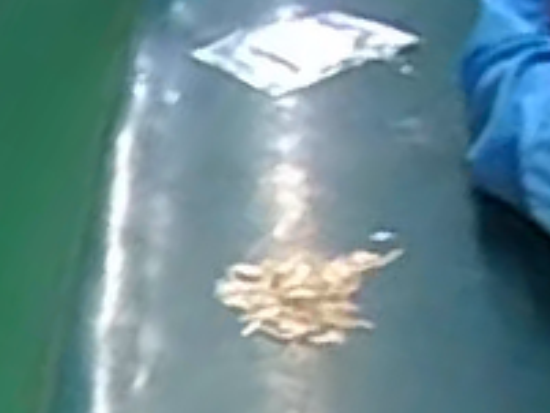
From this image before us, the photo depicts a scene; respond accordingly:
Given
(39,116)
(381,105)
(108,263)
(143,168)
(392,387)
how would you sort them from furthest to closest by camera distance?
(39,116)
(381,105)
(143,168)
(108,263)
(392,387)

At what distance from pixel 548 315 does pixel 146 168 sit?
0.920ft

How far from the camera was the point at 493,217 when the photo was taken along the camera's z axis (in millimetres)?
953

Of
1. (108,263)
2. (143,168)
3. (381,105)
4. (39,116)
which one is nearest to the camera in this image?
(108,263)

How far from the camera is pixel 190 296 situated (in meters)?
0.88

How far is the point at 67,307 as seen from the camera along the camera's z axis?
0.86 meters

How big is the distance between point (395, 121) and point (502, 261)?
18.9 cm

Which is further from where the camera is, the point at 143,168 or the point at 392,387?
the point at 143,168

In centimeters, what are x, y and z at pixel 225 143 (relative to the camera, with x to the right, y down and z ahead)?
(-3.3, -4.2, 106.4)

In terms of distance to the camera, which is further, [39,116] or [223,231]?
[39,116]

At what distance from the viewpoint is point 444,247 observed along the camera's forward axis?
3.076 ft

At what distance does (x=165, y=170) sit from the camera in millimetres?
1022

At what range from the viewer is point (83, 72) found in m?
1.57

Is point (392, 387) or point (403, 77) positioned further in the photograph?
point (403, 77)

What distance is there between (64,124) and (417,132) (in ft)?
2.03

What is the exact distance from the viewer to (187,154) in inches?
41.04

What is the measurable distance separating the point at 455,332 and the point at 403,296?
0.129ft

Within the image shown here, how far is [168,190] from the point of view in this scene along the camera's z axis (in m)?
1.00

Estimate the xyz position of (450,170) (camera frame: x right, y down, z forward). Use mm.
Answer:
(111, -22, 1005)

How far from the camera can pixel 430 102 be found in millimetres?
1114

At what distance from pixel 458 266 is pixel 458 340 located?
0.08 m

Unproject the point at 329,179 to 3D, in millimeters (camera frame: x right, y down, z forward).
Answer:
(35, -17, 1016)

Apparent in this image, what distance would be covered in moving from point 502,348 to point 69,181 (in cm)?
86.6
